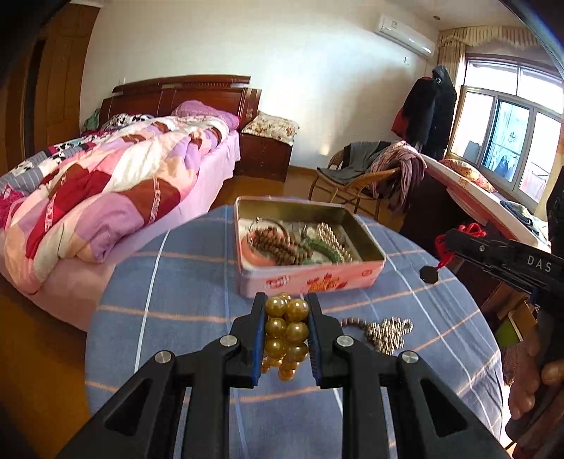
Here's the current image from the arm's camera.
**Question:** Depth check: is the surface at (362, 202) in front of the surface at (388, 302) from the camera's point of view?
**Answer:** no

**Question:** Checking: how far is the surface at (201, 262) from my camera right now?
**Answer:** about 27 centimetres

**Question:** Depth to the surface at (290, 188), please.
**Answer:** about 213 centimetres

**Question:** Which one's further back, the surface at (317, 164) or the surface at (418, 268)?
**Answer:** the surface at (317, 164)

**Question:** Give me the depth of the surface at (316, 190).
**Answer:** about 195 centimetres

